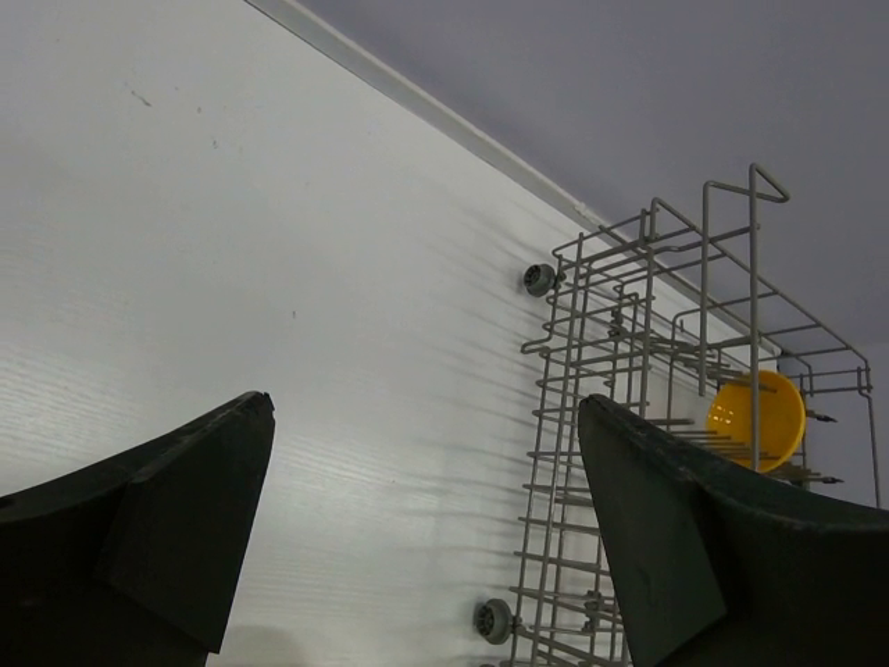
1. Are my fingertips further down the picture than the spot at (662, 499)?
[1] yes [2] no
2
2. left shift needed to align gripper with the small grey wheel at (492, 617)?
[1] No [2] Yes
1
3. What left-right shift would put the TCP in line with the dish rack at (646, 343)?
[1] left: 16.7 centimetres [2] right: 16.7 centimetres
2
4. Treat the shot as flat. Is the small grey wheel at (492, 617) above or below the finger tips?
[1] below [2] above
1
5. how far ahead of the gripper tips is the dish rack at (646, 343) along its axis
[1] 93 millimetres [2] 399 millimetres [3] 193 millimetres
3
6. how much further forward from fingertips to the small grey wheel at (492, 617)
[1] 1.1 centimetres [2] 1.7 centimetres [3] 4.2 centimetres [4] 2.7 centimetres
4
